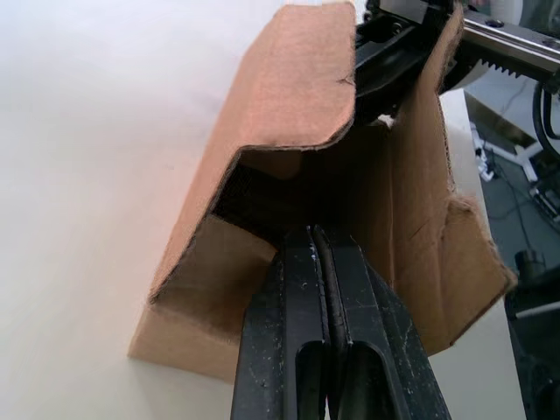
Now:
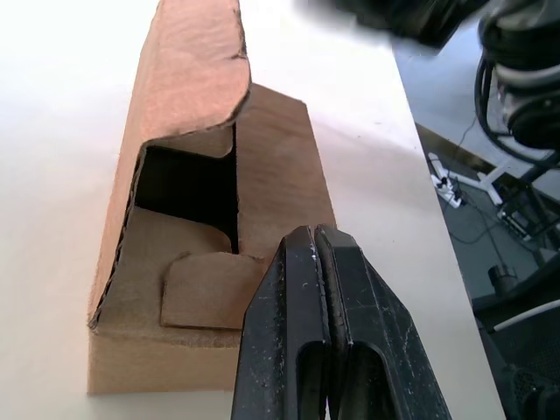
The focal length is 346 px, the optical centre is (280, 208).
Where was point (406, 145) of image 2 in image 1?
[455, 125]
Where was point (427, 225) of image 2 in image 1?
hidden
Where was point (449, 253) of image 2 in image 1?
hidden
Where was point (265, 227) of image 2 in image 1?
hidden
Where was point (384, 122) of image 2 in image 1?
hidden
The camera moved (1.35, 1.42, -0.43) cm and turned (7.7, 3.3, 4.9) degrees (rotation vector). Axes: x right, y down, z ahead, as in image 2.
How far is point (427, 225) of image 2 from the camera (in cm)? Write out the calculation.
Same point in image 1: hidden, so can't triangulate
Estimated depth ≈ 24.8 cm
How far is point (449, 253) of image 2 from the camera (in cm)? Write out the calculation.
Same point in image 1: hidden, so can't triangulate
Estimated depth ≈ 23.6 cm
